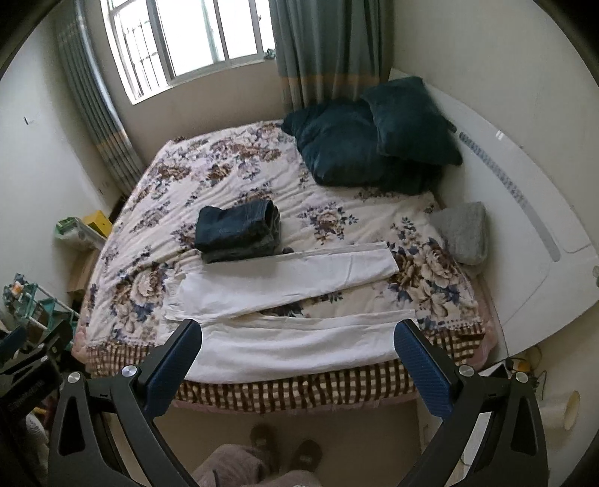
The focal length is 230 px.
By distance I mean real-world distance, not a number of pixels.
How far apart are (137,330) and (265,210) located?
0.675m

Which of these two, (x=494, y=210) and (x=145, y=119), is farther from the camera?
(x=145, y=119)

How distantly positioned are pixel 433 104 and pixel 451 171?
0.353m

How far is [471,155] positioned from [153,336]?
1411 millimetres

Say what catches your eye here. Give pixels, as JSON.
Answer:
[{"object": "floral bedspread", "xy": [224, 172]}]

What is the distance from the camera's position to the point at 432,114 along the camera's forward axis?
77.8 cm

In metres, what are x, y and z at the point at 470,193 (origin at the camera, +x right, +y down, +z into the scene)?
(0.721, -0.255, 0.745)

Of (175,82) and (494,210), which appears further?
(175,82)

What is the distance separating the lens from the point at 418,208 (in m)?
0.932

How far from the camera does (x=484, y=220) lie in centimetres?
63.4

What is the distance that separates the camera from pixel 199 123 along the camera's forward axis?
1847mm

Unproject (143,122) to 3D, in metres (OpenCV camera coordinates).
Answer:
(-1.623, -1.374, 1.689)

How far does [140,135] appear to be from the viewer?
1.785m

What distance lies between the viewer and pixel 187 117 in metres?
1.779

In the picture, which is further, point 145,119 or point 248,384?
point 145,119

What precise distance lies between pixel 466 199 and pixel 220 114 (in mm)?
2102

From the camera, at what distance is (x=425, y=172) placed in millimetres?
962

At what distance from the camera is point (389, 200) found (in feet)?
3.178
